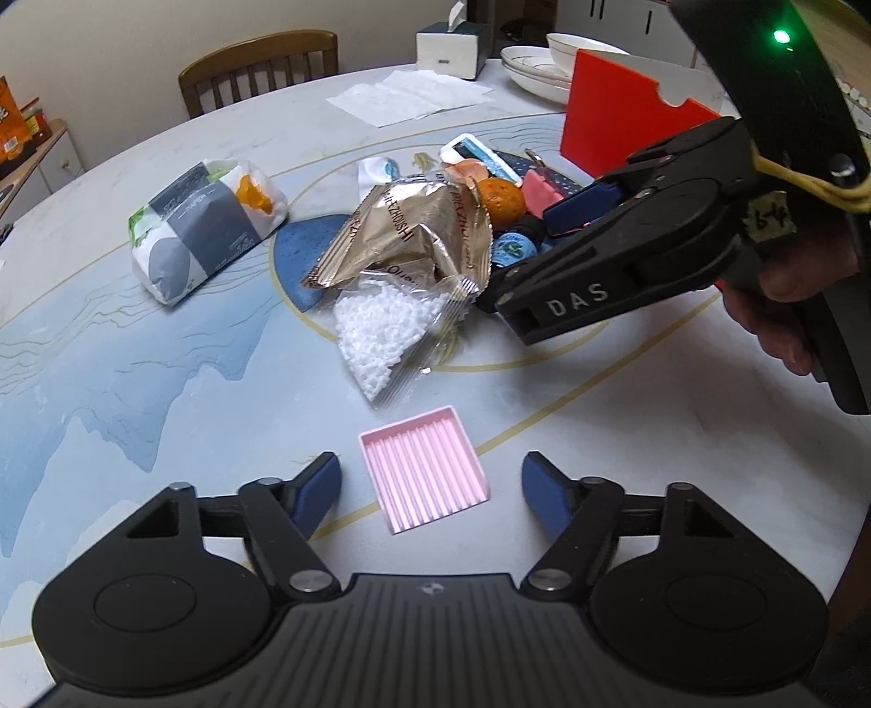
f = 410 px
the pink ridged tray located at (422, 461) how wide
43 millimetres

Of the pink ridged tray located at (422, 461) and the tissue box located at (458, 53), which lies nearer to the camera?
the pink ridged tray

The pink ridged tray located at (422, 461) to the tissue box located at (458, 53), how far?
542 millimetres

